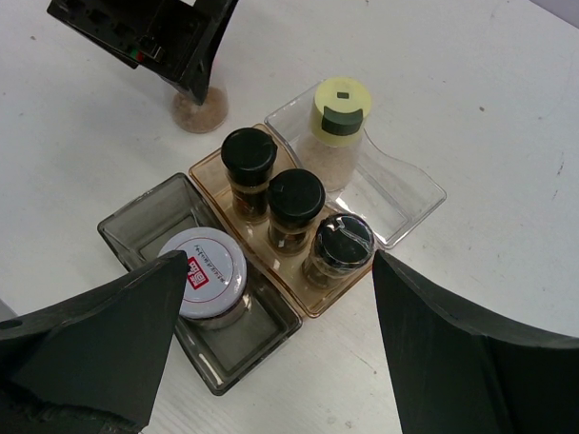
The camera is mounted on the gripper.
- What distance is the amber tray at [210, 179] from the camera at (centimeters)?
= 34.3
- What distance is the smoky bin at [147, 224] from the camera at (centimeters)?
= 33.4
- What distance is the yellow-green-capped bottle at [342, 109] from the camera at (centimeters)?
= 29.1
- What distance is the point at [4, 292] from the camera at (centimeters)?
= 32.8
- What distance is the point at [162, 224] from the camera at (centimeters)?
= 35.2
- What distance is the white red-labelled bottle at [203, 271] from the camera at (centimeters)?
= 24.8
